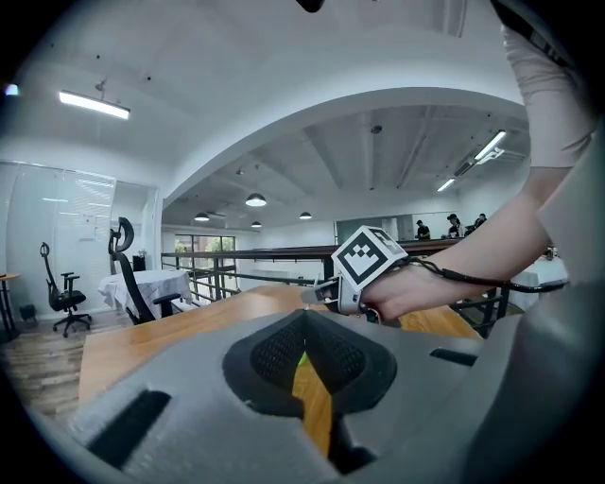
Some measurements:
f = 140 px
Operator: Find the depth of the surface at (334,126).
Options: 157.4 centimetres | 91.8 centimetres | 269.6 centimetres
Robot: 269.6 centimetres
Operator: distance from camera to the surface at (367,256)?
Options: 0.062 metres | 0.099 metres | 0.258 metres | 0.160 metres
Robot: 0.160 metres
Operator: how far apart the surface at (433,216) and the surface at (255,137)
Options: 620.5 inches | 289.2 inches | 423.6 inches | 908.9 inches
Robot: 289.2 inches
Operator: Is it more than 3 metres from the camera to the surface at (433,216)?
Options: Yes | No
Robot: Yes
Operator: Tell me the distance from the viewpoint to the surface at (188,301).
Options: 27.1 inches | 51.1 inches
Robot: 51.1 inches
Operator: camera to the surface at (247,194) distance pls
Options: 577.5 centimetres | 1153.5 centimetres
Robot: 577.5 centimetres
